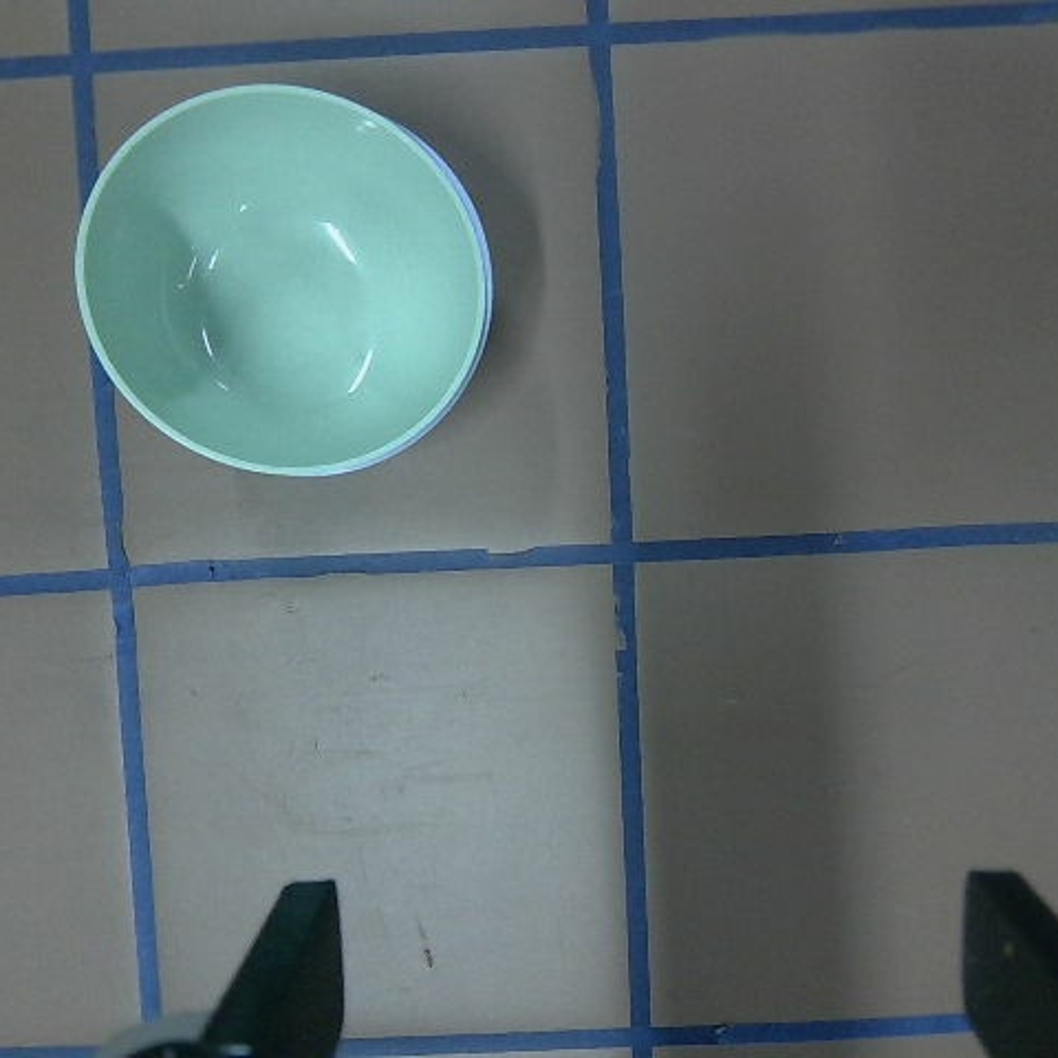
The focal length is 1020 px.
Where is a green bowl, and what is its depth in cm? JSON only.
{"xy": [283, 265], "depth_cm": 46.8}
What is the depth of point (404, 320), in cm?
46.7
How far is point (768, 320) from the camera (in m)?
0.48
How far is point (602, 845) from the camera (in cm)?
49.9
